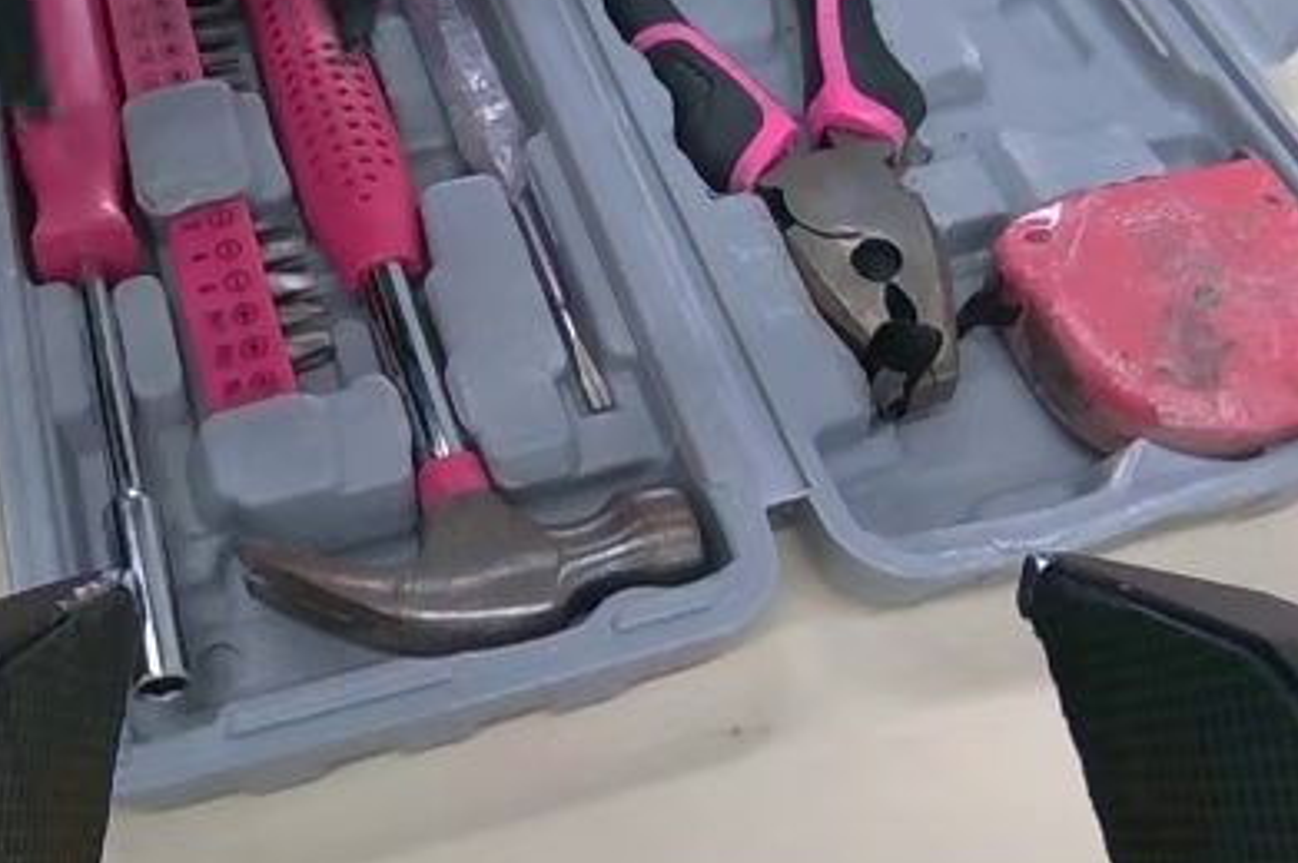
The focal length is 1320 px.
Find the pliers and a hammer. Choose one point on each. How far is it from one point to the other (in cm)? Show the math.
Pliers: at (824, 164), depth ~ 25.1 cm
Hammer: at (492, 579), depth ~ 21.2 cm
Offset across the image ~ 10.0 cm
Depth offset = 25.1 - 21.2 = 3.9 cm
Straight-line distance = sqrt(offset across the image**2 + depth offset**2) = sqrt(10.0**2 + 3.9**2) = 10.7 cm
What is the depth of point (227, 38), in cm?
28.2
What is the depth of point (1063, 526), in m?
0.213
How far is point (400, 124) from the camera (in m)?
0.267
